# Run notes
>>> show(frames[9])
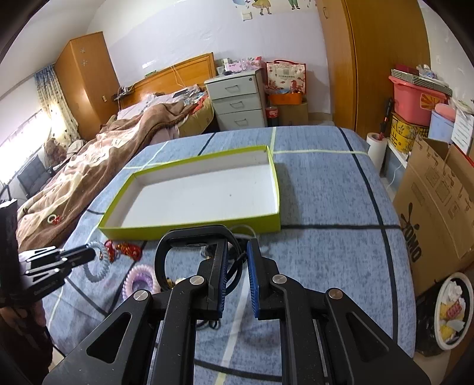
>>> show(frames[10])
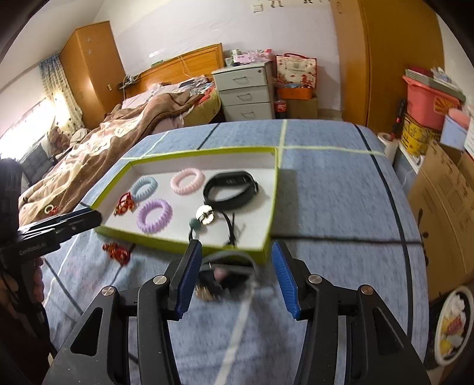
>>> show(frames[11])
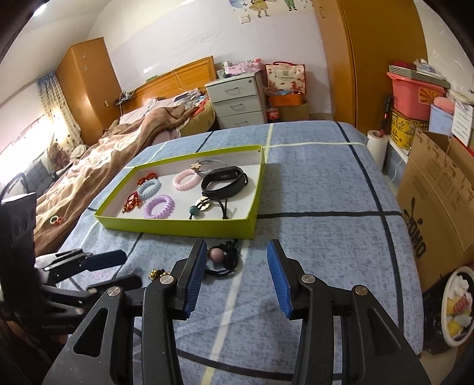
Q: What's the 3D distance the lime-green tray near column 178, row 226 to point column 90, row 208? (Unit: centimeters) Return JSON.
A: {"answer_cm": 31.7}
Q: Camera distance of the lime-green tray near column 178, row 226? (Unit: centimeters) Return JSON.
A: {"answer_cm": 19.6}
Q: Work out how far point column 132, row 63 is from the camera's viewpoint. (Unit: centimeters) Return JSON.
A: {"answer_cm": 154.7}
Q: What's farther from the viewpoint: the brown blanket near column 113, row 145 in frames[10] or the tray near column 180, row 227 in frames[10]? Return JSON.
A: {"answer": "brown blanket"}
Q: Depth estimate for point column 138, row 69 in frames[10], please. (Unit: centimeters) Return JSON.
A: {"answer_cm": 161.4}
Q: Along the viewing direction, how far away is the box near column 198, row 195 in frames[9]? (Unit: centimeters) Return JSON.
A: {"answer_cm": 27.8}
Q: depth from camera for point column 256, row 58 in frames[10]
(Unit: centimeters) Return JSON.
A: {"answer_cm": 116.6}
